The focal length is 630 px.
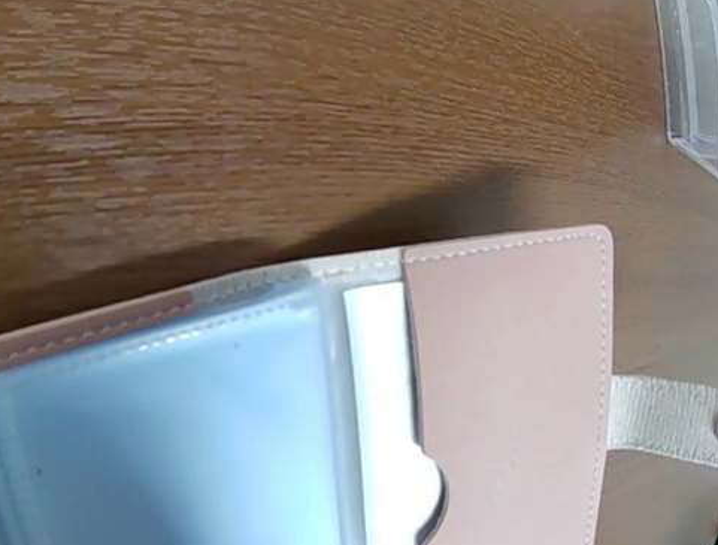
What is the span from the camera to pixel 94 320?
8.6 cm

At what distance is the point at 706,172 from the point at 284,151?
241 millimetres

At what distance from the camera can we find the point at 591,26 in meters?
0.188

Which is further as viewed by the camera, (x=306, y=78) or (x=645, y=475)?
(x=645, y=475)

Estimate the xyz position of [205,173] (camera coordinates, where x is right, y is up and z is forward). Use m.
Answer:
(-0.025, 0.017, 0.103)

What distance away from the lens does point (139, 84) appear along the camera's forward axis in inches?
3.72

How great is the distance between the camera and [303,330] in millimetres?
103

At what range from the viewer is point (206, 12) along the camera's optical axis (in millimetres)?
102

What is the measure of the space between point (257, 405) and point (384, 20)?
3.34 inches

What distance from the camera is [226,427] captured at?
95 millimetres

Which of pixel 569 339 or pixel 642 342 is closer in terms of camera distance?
pixel 569 339

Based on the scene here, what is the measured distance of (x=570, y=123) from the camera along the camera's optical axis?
17.7 cm

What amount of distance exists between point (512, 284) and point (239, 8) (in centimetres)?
7.3

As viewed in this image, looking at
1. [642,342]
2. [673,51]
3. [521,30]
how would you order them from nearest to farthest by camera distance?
[521,30] < [642,342] < [673,51]

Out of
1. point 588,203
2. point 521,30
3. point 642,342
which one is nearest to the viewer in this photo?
point 521,30

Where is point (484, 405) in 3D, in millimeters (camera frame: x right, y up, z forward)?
(25, -26, 121)

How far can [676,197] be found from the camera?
0.779 feet

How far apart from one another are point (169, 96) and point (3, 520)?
7.2 cm

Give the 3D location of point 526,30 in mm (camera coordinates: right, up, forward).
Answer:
(49, 69, 162)

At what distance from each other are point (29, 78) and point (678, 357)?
260 mm

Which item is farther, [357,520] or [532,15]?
[532,15]

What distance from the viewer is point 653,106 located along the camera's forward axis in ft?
0.722

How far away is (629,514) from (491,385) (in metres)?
0.159
